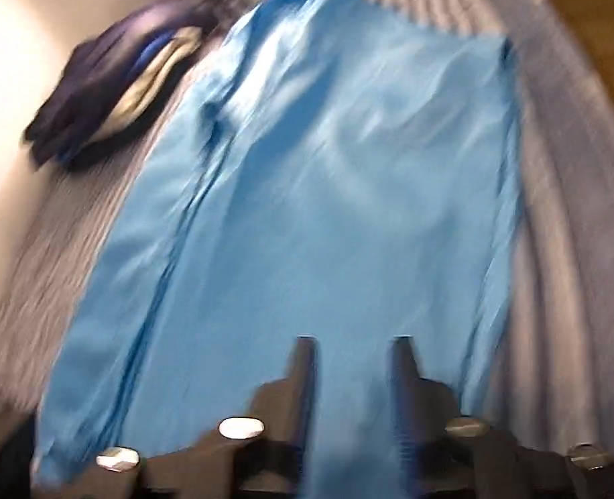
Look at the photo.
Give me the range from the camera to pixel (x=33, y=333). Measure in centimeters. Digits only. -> 52.5
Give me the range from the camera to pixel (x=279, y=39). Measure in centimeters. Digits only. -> 51.2
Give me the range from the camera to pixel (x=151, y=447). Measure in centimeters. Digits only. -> 28.7
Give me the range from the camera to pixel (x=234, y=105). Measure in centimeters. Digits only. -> 49.0
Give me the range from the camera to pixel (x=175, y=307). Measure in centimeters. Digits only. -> 35.5
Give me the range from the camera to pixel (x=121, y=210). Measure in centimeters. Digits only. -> 51.0
